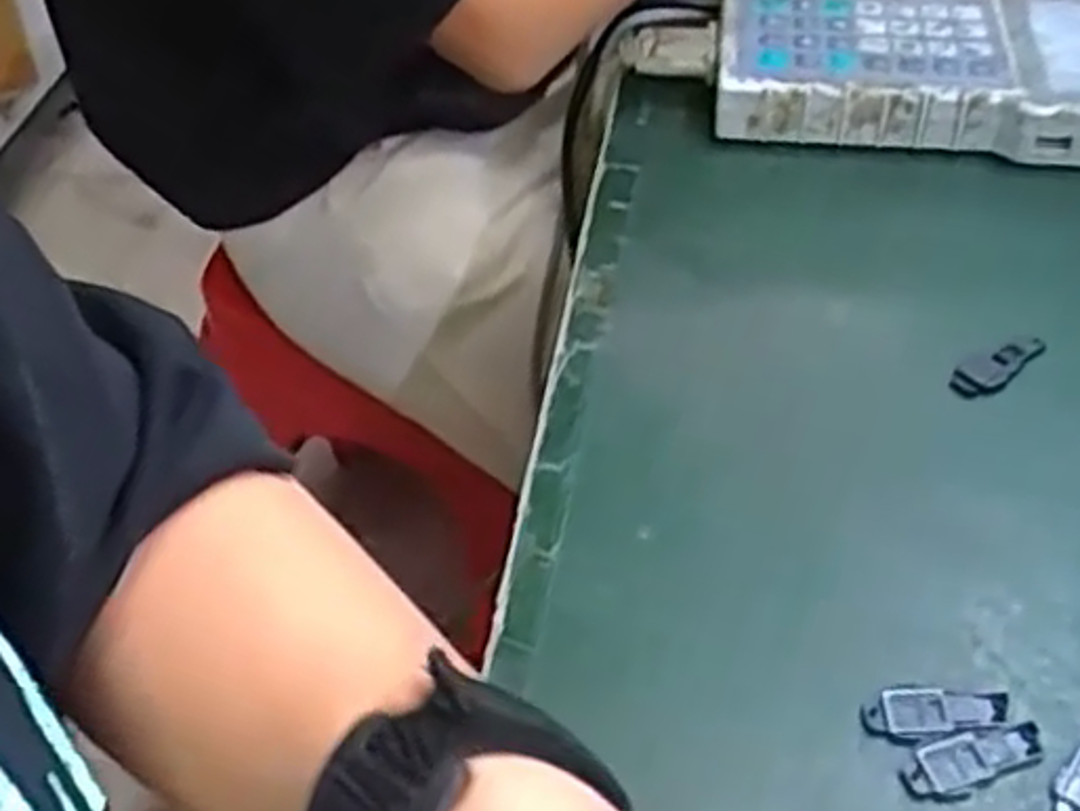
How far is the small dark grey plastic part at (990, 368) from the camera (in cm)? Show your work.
Edges: (949, 389), (1046, 345)
Physical size ≈ 3.8 cm
Apparent size = √((1046 - 949)² + (389 - 345)²) = 107 px
Focal length ≈ 1270 px
Depth = focal length · physical size / apparent size = 1270 · 3.8 / 107 = 45.1 cm
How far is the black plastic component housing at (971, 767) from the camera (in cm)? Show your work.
Edges: (903, 785), (1040, 739)
Physical size ≈ 3.9 cm
Apparent size = √((1040 - 903)² + (785 - 739)²) = 145 px
Depth = focal length · physical size / apparent size = 1270 · 3.9 / 145 = 34.2 cm
